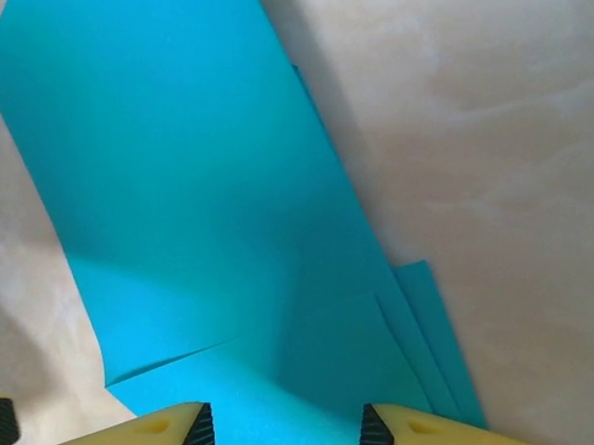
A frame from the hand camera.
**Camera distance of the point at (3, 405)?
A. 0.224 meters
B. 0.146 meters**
B

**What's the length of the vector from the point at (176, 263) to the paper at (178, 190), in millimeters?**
18 millimeters

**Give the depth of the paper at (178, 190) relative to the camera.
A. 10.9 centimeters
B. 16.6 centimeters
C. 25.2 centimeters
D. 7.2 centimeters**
A

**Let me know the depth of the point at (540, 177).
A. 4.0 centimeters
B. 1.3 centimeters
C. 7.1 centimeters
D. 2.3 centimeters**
C

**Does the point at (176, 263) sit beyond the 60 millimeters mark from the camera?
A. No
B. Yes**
B

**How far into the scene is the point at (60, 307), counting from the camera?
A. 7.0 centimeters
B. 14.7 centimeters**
B

